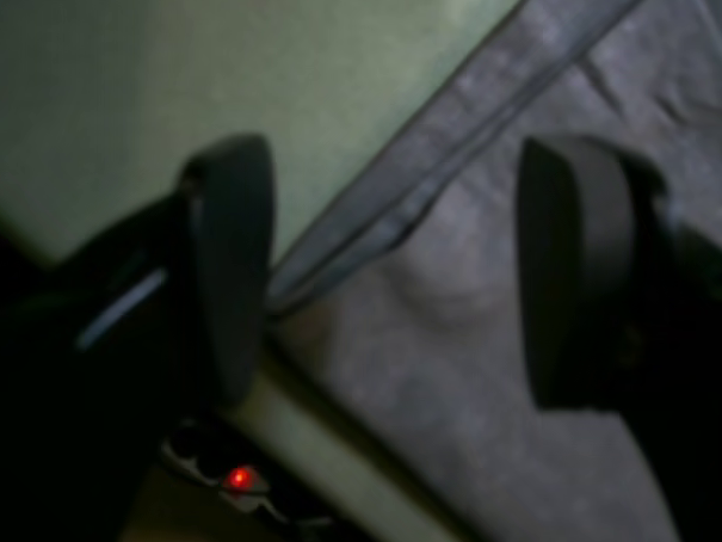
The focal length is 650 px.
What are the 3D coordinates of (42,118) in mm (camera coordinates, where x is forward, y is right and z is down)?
(156, -75, -36)

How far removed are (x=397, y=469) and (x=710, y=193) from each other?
0.125 m

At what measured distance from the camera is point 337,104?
0.170 meters

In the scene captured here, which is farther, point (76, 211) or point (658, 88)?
point (658, 88)

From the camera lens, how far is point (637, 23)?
18.7cm

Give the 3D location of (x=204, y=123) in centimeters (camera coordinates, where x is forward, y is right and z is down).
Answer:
(16.4, -3.9, -3.7)

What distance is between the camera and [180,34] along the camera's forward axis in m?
0.162

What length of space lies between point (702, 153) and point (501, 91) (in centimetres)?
6.8

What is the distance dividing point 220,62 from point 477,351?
0.102m

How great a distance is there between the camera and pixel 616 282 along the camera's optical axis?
0.081 meters

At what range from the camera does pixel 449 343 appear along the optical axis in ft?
0.578

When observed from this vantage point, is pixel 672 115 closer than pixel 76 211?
No

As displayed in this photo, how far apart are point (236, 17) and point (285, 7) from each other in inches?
0.51

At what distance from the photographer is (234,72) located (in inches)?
6.48

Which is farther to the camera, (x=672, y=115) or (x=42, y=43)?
(x=672, y=115)

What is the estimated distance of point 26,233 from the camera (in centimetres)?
15.7

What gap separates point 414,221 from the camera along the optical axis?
0.174 m

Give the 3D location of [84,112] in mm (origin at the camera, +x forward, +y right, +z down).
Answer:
(158, -66, -38)

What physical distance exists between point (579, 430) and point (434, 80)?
0.350ft

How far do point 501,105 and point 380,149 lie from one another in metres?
0.038

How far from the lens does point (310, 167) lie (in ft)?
0.554
